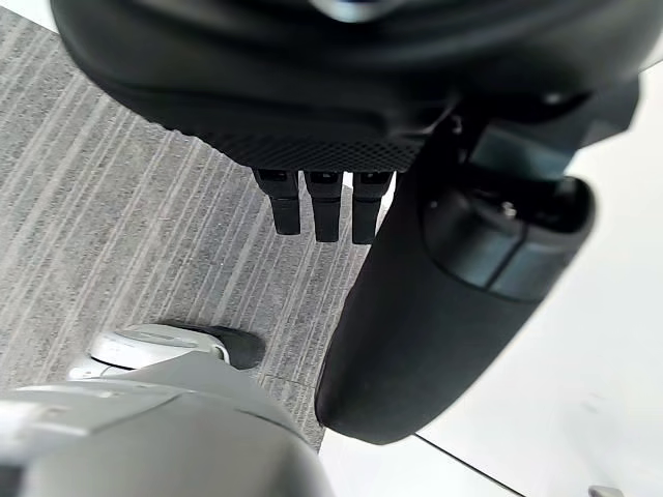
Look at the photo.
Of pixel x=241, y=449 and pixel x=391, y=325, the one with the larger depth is pixel x=241, y=449.
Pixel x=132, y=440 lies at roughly 0.13 metres from the camera.
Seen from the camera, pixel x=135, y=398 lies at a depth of 0.18 metres.
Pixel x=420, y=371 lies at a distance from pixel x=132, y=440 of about 0.14 metres.
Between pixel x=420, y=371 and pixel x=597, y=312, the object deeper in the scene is pixel x=597, y=312.
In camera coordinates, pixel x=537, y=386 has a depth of 0.28 metres.
